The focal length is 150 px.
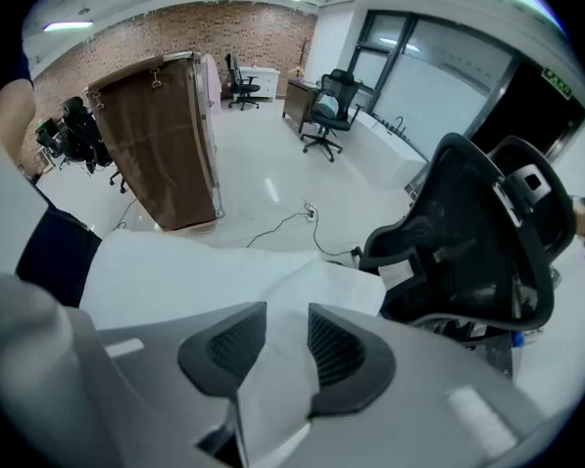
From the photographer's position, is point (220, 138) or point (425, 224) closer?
point (425, 224)

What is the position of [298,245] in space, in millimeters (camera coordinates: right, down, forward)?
(47, 89, 1168)

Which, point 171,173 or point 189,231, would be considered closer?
point 171,173

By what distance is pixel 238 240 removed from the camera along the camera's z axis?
3.568 ft

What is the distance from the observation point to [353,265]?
46.21 inches

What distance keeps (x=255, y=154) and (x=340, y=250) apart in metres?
1.49

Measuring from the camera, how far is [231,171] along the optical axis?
4.739 feet

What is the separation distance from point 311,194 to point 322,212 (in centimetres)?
24.7

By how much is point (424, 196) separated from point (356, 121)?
1.94 meters

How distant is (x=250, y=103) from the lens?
2.63m

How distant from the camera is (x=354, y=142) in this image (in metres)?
1.81

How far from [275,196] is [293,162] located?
0.65 meters

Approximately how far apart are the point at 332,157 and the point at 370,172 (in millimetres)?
554

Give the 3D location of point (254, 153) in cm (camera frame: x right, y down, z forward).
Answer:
(-47.4, -101.0, 167.4)

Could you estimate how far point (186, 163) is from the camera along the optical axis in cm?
53.1

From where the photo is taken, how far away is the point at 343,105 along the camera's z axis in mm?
1543

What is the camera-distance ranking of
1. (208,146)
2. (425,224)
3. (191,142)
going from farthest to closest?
(208,146) > (191,142) > (425,224)

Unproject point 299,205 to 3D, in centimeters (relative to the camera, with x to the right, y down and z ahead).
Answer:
(6.5, -27.3, 137.6)

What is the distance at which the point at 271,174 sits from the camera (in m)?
1.52

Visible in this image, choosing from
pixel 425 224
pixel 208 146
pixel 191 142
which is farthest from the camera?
pixel 208 146

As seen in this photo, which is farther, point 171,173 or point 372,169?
point 372,169

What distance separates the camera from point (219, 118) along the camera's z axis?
6.820ft

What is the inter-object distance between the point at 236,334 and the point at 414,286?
61.5 cm
